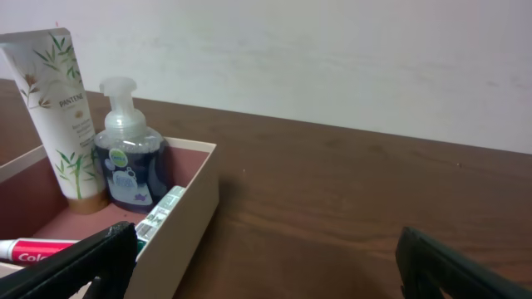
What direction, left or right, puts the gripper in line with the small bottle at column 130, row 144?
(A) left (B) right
A
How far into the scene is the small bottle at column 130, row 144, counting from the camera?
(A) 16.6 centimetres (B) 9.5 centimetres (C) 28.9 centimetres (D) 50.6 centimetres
C
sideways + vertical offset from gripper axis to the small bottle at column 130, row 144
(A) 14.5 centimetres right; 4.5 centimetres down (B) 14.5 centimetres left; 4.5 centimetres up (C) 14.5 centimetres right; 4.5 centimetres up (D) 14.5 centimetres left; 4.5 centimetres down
D
